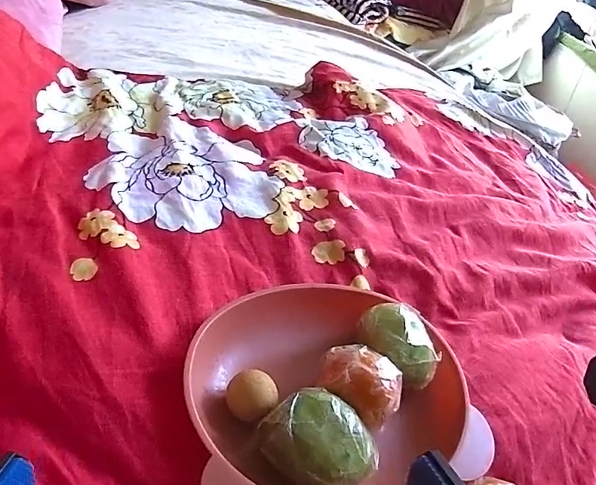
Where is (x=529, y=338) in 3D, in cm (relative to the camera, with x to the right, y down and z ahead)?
(17.8, 6.3, 31.7)

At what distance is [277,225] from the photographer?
325mm

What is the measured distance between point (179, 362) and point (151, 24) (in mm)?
780

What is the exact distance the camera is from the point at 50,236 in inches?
10.43

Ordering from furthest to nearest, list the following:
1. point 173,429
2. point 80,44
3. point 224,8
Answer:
point 224,8, point 80,44, point 173,429

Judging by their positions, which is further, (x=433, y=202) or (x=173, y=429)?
(x=433, y=202)

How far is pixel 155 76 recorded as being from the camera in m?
0.511

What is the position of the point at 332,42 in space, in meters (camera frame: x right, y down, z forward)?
(0.083, -0.416, 0.905)

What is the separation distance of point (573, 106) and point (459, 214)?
1713 millimetres

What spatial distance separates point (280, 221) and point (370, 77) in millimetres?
545

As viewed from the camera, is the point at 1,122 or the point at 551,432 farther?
the point at 1,122

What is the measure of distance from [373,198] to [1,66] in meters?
0.335

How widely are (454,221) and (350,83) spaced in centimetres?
24.4

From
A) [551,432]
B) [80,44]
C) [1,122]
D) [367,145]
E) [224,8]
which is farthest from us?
[224,8]

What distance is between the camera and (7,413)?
181mm

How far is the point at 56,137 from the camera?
37.4 centimetres

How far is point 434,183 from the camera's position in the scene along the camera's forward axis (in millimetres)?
466

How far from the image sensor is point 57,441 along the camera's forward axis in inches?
7.01

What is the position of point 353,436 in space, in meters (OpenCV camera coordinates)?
(0.026, 0.083, 0.191)

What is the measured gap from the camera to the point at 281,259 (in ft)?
1.008

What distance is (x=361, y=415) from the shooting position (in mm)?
213

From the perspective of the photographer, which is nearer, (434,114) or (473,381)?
(473,381)

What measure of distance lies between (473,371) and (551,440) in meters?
0.069
